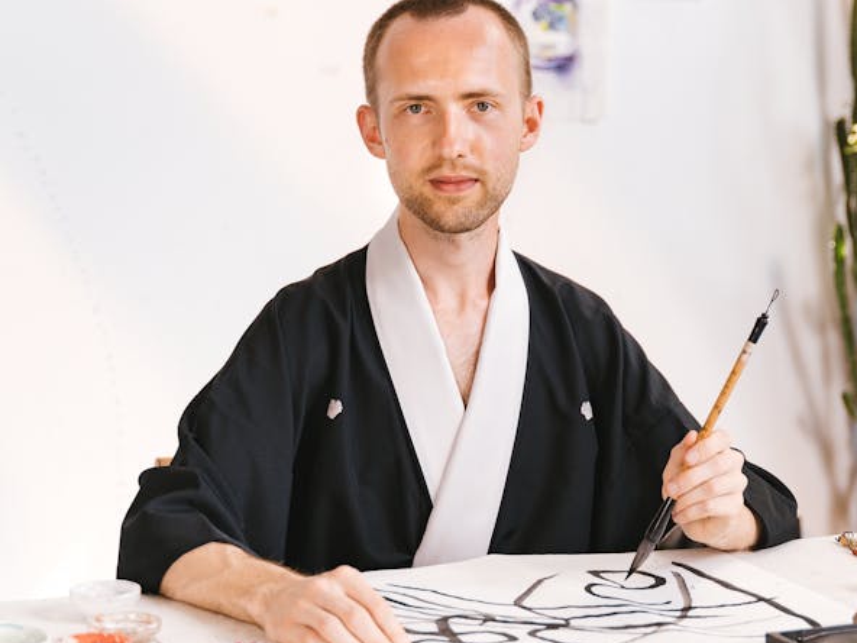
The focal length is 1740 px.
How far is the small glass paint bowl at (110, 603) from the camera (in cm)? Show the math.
Edge pixels: (69, 603), (142, 595)
Real span ≈ 7.3 cm
Span in pixels = √((142 − 69)² + (603 − 595)²) = 73 px
Distance from the camera = focal length × real span ÷ span in pixels = 1740 × 7.3 ÷ 73 = 174.0 cm
